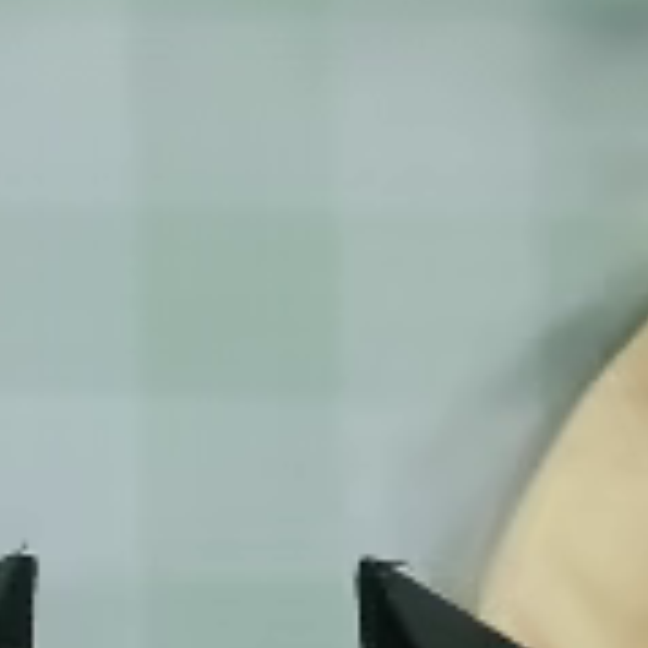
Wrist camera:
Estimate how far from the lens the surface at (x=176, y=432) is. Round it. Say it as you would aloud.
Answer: ten inches
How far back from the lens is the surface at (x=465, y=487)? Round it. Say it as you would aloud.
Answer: ten inches
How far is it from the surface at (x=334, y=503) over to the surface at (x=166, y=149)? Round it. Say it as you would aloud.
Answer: three inches
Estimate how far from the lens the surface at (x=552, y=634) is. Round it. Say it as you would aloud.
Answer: ten inches
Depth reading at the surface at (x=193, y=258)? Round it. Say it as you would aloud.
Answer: ten inches
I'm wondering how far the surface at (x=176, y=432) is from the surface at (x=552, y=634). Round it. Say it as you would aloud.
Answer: three inches
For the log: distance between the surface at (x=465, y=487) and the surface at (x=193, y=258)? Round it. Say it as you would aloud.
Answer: three inches
